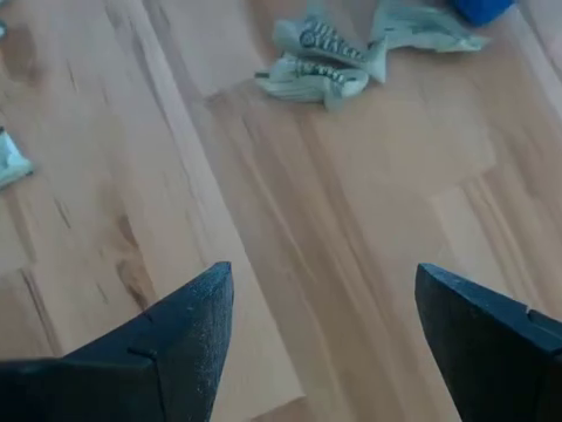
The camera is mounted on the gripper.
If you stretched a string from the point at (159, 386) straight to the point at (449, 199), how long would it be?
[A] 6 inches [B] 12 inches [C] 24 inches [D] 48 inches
A
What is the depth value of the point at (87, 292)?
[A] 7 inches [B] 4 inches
A
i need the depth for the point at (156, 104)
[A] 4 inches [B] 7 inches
B
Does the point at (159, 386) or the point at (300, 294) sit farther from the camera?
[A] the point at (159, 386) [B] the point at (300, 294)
B
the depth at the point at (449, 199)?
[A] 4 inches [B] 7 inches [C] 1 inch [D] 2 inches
B
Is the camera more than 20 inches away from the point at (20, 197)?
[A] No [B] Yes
A
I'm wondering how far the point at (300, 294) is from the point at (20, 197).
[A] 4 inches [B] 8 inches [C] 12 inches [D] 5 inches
D
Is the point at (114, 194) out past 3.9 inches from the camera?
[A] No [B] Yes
B
